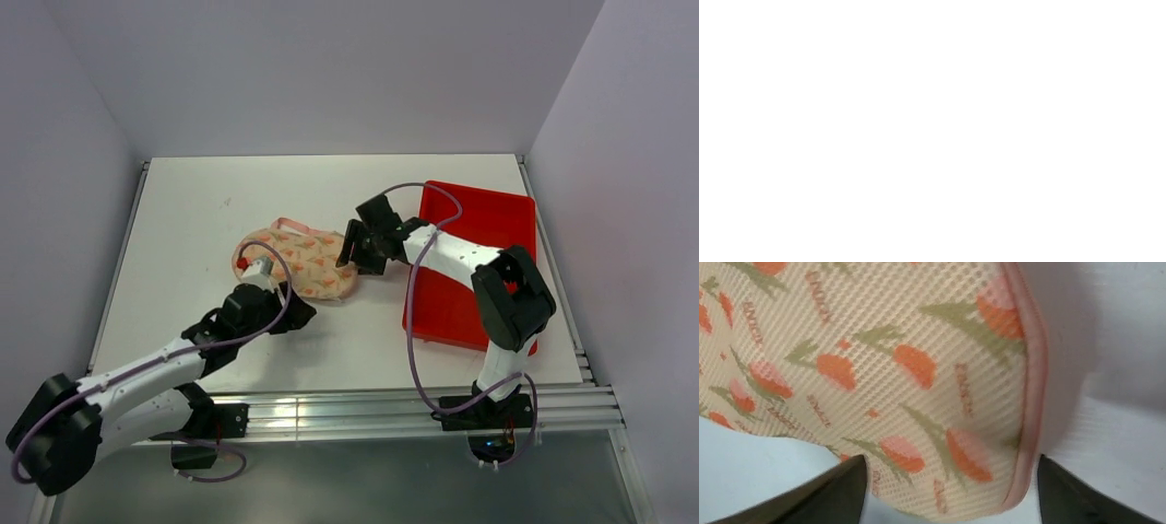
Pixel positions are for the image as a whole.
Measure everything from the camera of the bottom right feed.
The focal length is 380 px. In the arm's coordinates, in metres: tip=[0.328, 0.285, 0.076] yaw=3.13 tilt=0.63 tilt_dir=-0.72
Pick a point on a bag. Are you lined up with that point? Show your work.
Bag: pixel (842, 334)
Spot straight below the gripper: (970, 446)
Gap right in the image ≈ -0.062 m
Gap up in the image ≈ 0.041 m
Image right, in the arm's axes = (cos(yaw), sin(yaw)) = (cos(3.13), sin(3.13)) = (-1.000, 0.012)
Image up, in the arm's axes = (-sin(yaw), cos(yaw)) = (-0.012, -1.000)
Move = gap right · image right + gap up · image up = -0.062 · (-1.000, 0.012) + 0.041 · (-0.012, -1.000) = (0.062, -0.042) m
New position = tip + move = (0.328, 0.285) + (0.062, -0.042) = (0.390, 0.243) m
Distance to move = √(0.062² + (-0.042)²) = 0.075 m
Lined up (within 0.02 m)? 0.075 ≥ 0.02, so no
